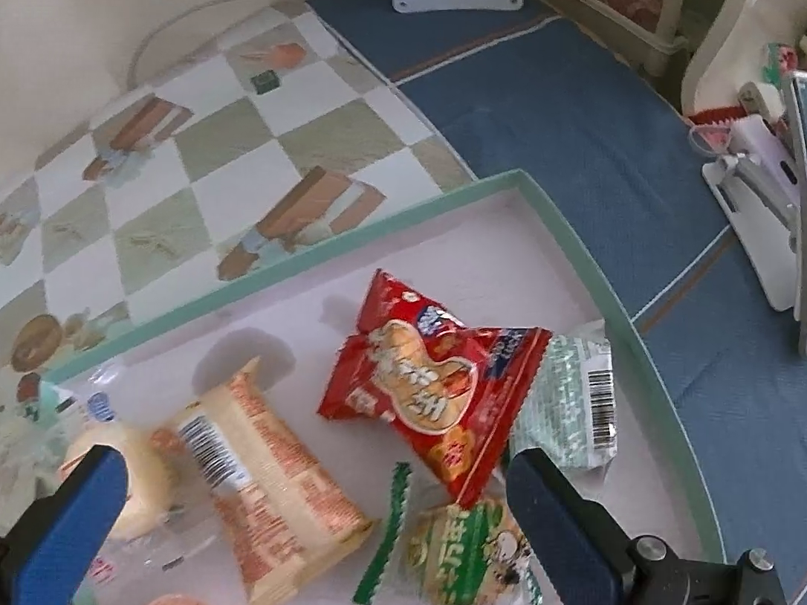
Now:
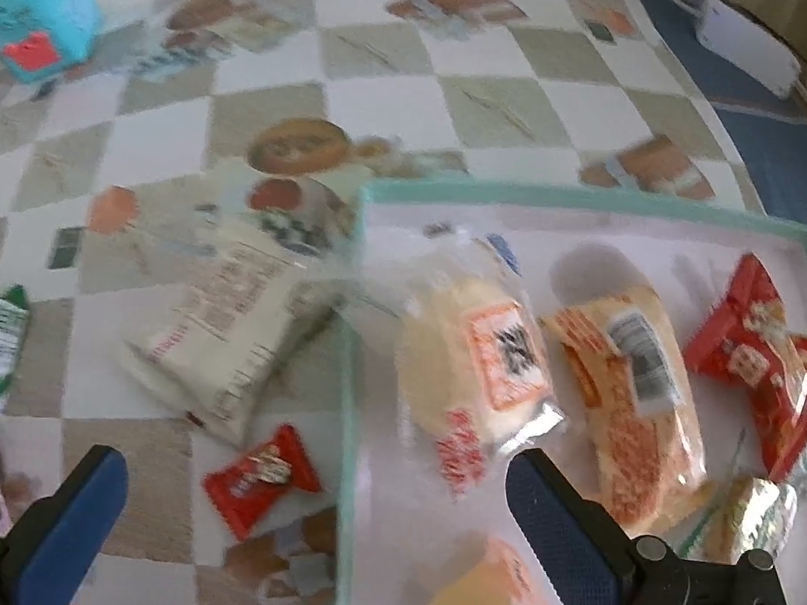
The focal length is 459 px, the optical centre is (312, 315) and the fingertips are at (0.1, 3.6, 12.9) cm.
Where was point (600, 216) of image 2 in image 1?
[219, 313]
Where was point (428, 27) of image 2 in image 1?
[111, 179]
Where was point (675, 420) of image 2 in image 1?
[247, 497]
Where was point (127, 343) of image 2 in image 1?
out of view
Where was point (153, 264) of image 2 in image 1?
out of view
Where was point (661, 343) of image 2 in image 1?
[223, 432]
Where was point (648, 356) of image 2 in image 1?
[201, 453]
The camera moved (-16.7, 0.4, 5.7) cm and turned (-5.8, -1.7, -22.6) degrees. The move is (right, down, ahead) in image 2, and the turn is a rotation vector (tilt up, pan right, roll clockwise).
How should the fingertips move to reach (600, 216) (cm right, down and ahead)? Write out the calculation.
Match in image 1: (219, 313)
Lens distortion: too large to triangulate
Depth: about 17.7 cm
Right of the camera: about 13.2 cm
Down from the camera: about -4.5 cm
Offset = (right, down, depth) - fingertips = (13.2, -4.5, 17.7) - (0.1, 3.6, 12.9) = (13.1, -8.1, 4.8) cm
If I closed now, would that point be between the fingertips? no
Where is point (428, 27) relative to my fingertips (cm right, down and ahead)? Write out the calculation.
Match in image 1: (111, 179)
Lens distortion: too large to triangulate
Depth: about 25.3 cm
Right of the camera: about 7.6 cm
Down from the camera: about -19.0 cm
Offset = (right, down, depth) - fingertips = (7.6, -19.0, 25.3) - (0.1, 3.6, 12.9) = (7.5, -22.6, 12.4) cm
If I closed now, would that point be between the fingertips? no
